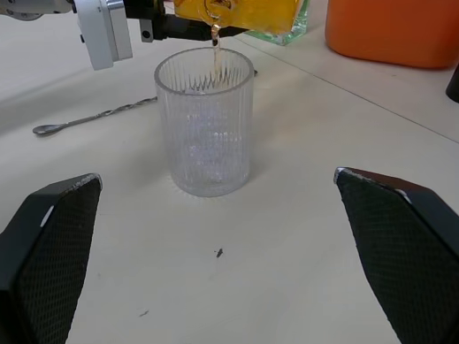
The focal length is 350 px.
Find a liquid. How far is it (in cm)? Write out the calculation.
Location: (261, 11)
Edges: (174, 3), (295, 13)
Size in pixels = √((295 − 174)² + (13 − 3)²) = 121 px
Physical size ≈ 8.4 cm
Distance from the camera = focal length × physical size / size in pixels = 350 × 8.4 / 121 = 24.3 cm
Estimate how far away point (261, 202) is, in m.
0.269
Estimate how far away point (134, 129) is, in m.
0.347
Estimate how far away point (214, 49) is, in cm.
25.8
